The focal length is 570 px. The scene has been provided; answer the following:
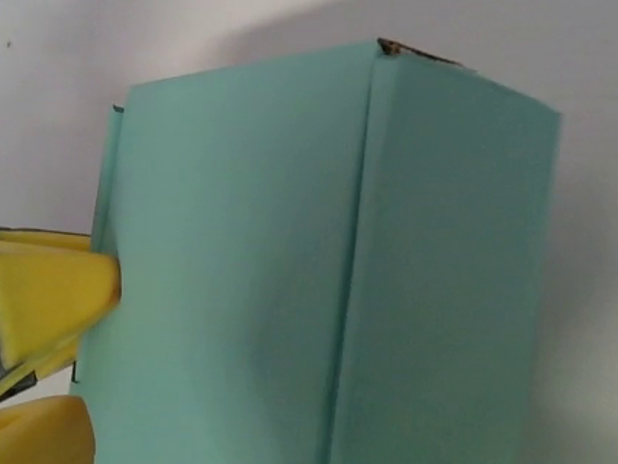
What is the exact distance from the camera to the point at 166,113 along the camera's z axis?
0.527 ft

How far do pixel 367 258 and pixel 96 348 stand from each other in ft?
0.47

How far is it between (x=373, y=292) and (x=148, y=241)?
0.317 feet

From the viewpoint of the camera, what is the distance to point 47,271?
179 millimetres

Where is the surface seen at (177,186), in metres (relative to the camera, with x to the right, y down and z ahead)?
(-0.033, -0.012, 0.150)

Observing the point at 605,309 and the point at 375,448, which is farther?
the point at 605,309

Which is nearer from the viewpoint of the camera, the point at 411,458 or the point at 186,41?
the point at 411,458

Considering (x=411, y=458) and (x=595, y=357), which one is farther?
(x=595, y=357)

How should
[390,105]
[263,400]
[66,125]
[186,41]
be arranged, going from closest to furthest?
[390,105] < [263,400] < [186,41] < [66,125]

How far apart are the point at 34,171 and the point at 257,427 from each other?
0.999ft

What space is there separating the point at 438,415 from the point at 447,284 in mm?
22

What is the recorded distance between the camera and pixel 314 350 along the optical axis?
92mm

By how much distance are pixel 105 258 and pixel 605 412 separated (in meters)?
0.15

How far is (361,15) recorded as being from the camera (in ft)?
0.57

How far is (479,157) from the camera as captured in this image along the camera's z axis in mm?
90

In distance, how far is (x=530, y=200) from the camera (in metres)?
0.10

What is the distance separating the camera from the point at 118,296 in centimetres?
18.5

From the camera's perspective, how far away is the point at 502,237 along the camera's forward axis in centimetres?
9.5

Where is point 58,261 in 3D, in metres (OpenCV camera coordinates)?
(-0.076, 0.009, 0.181)

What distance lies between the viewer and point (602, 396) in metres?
0.12

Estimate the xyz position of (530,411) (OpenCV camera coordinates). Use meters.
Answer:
(0.052, 0.042, 0.130)

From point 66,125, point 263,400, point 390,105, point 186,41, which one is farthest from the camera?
point 66,125

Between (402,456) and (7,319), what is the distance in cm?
13.2
